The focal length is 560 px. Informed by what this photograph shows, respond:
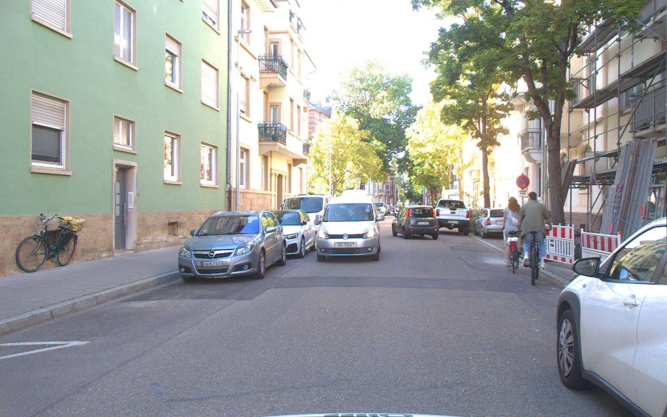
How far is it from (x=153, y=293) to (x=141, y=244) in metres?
6.06

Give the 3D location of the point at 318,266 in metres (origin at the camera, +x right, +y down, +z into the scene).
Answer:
(-0.54, 1.50, 14.39)

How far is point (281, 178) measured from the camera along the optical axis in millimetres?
34274

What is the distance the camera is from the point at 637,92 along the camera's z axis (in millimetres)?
16205

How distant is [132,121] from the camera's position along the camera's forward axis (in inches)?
617

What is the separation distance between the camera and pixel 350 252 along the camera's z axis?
15.3 meters

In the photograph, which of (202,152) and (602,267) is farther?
(202,152)

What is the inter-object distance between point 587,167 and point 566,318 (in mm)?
16739

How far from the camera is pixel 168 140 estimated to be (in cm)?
1899

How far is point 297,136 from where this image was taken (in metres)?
33.8

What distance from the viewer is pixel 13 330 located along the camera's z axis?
7.32 metres

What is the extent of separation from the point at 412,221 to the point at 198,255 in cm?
1511

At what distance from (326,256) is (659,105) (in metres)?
9.72

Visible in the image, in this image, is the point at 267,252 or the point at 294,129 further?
the point at 294,129

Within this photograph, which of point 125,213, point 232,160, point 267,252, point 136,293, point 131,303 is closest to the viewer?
point 131,303

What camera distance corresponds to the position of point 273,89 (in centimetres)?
3103

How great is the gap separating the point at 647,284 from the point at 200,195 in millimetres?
18571

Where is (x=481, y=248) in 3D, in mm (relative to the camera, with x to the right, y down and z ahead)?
(5294, 1544, 20872)

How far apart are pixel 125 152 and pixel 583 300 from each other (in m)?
13.4

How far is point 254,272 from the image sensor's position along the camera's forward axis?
11493 mm

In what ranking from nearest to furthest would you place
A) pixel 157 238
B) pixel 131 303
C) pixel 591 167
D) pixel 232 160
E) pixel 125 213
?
pixel 131 303
pixel 125 213
pixel 157 238
pixel 591 167
pixel 232 160

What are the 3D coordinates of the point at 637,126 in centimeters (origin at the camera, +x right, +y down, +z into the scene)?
(863, -216, 1621)

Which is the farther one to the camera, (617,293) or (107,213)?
(107,213)
